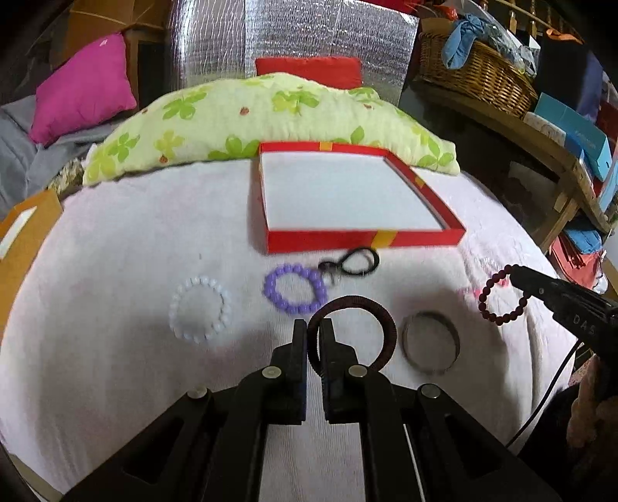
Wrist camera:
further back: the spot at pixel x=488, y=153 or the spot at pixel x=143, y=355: The spot at pixel x=488, y=153
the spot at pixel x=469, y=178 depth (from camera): 0.56 metres
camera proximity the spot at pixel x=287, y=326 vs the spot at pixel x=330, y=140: The spot at pixel x=287, y=326
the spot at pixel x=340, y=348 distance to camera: 0.09 metres
